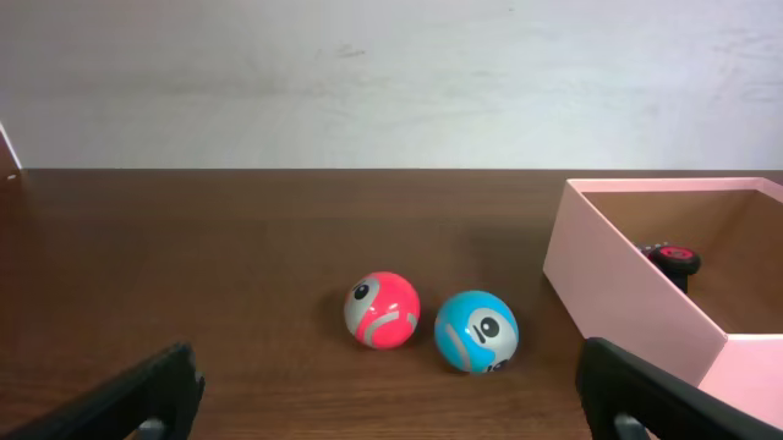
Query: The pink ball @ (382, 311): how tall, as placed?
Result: 5.6 cm
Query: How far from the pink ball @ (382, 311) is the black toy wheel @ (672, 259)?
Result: 23.2 cm
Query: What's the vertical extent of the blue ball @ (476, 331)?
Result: 5.6 cm
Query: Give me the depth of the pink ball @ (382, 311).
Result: 28.4 cm
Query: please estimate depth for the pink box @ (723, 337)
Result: 19.7 cm
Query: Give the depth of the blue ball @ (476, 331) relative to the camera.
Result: 26.7 cm
